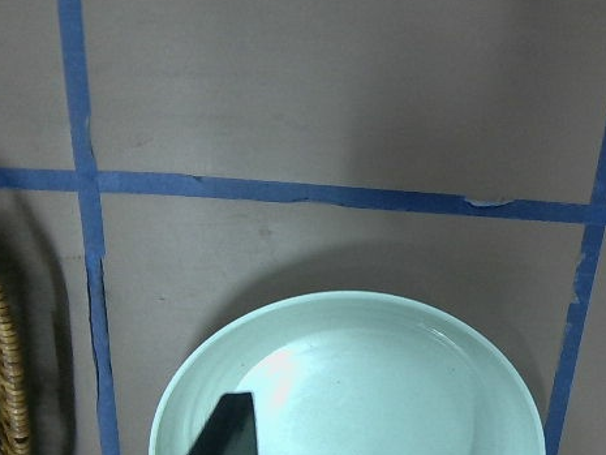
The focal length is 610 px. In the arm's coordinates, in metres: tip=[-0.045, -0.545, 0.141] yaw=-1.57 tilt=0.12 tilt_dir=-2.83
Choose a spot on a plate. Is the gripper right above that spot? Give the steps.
Plate: pixel (356, 433)
Going straight down, the gripper lands at: (412, 249)
Gap right in the image ≈ -0.031 m
Gap up in the image ≈ -0.099 m
Image right, in the arm's axes = (cos(yaw), sin(yaw)) = (cos(-1.57), sin(-1.57)) = (0.001, -1.000)
Image up, in the arm's axes = (-sin(yaw), cos(yaw)) = (1.000, 0.001)
Move = gap right × image right + gap up × image up = -0.031 × (0.001, -1.000) + (-0.099) × (1.000, 0.001) = (-0.099, 0.031) m
New position = tip + move = (-0.045, -0.545) + (-0.099, 0.031) = (-0.144, -0.514) m
Distance to move = √((-0.099)² + 0.031²) = 0.104 m
Lined up (within 0.02 m)? 0.104 ≥ 0.02, so no
